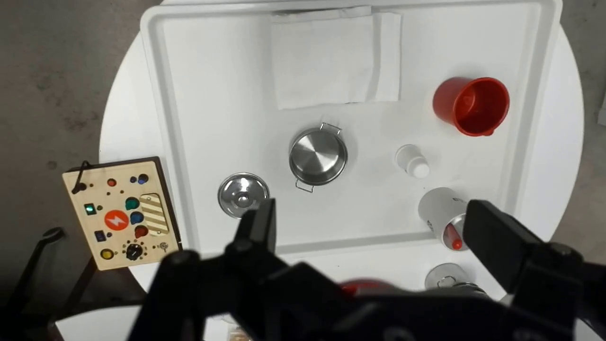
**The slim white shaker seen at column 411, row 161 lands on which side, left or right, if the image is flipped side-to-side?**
left

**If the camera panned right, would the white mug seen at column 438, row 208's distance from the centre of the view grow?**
no

